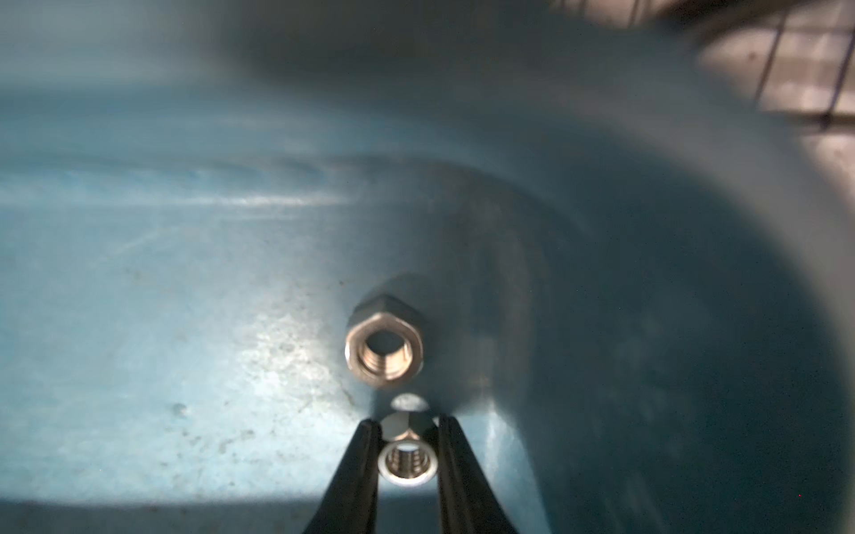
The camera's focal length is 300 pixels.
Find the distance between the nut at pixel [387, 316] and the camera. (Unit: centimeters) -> 8.5cm from the camera.
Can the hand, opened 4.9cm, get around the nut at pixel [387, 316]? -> Yes.
